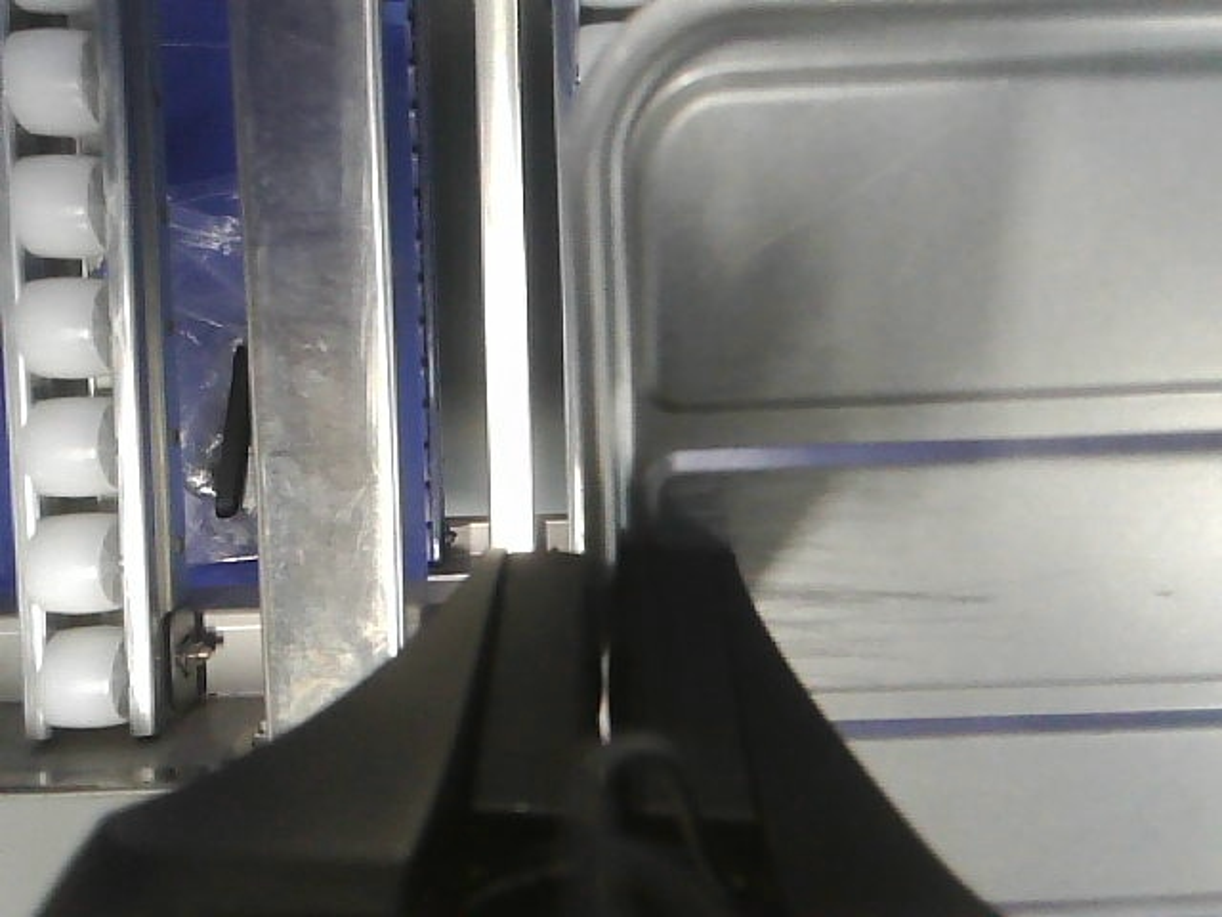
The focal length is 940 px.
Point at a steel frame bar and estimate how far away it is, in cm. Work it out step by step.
Location: (316, 365)
Edges: (251, 368), (394, 361)
Apparent span = sqrt((394 - 251)^2 + (368 - 361)^2) = 143 px
Physical span ≈ 3.6 cm
Depth = focal length * physical span / apparent span = 940 * 3.6 / 143 = 23.7 cm
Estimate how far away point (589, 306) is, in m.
0.12
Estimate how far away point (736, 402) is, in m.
0.12
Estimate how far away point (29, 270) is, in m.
0.28
